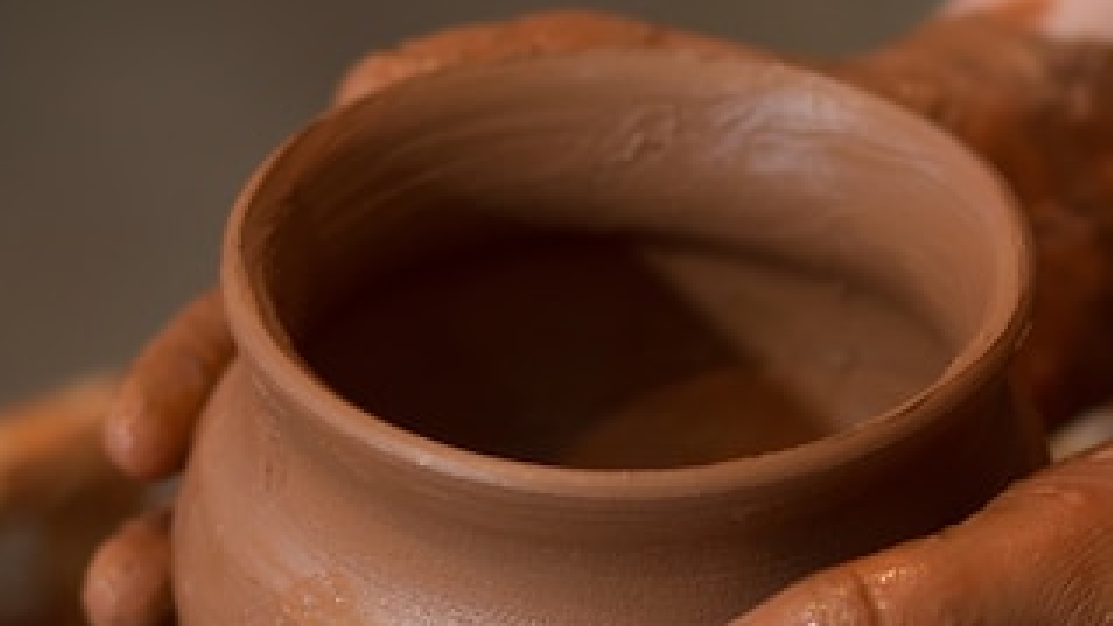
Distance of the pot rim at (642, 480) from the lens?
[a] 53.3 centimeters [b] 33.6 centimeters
a
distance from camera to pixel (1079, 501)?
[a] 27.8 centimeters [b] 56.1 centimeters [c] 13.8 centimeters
b
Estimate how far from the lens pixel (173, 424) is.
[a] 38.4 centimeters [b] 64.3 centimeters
b
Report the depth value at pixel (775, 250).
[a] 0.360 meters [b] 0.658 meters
b
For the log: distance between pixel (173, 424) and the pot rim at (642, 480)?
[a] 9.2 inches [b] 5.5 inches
b
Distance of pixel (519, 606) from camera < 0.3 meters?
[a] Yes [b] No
b
